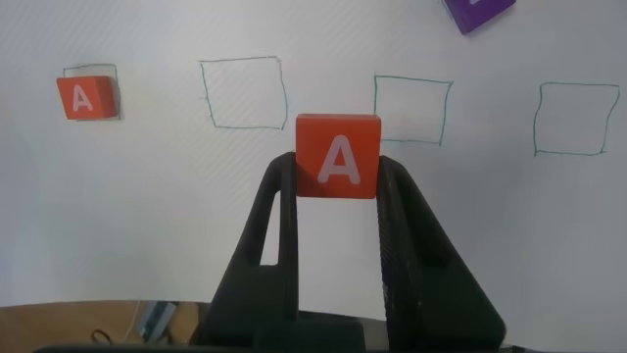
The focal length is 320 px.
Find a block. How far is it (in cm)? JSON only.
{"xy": [338, 158], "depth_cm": 11.6}
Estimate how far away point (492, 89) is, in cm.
21.5
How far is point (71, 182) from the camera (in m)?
0.264
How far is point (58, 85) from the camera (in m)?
0.225
